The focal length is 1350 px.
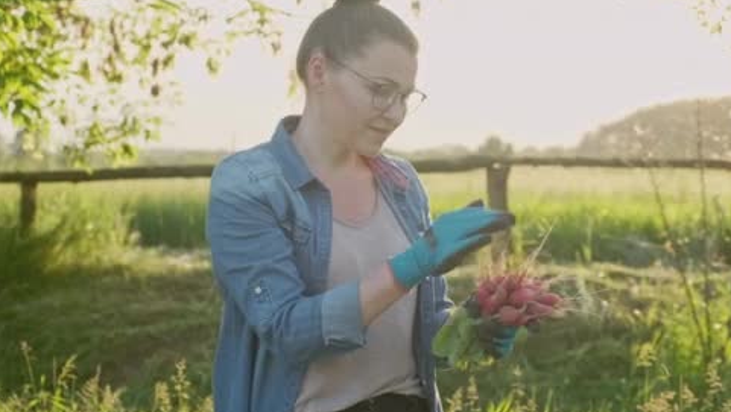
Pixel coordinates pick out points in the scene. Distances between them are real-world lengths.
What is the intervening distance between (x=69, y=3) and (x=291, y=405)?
23.0 feet

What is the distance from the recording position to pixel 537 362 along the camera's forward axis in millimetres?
8159

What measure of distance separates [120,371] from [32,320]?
1035 millimetres

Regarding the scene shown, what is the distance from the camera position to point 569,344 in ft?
27.5

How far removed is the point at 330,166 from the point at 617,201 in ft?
36.4

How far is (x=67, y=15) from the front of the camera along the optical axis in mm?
8843

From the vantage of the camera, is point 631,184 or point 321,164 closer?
point 321,164

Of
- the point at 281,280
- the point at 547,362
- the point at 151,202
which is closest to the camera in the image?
the point at 281,280

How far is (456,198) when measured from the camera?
47.3 feet

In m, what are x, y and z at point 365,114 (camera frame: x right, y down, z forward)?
(0.00, -0.18, 2.70)

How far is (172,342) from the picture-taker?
29.0 ft

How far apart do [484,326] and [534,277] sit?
0.21 meters

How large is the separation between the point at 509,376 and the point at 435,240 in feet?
17.8

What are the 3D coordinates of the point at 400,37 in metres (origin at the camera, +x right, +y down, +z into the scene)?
(0.07, -0.34, 2.70)

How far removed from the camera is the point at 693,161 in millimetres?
10663

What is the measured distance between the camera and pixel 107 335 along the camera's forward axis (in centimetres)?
899

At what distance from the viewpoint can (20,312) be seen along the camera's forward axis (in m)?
9.41

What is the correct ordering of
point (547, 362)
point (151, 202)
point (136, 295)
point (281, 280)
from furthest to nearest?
point (151, 202), point (136, 295), point (547, 362), point (281, 280)

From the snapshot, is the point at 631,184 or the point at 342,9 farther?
the point at 631,184

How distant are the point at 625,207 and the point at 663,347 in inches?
207

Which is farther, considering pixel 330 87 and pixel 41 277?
pixel 41 277

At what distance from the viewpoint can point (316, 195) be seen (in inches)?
110

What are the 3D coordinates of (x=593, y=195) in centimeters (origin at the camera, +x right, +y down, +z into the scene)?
(243, -11, 1432)
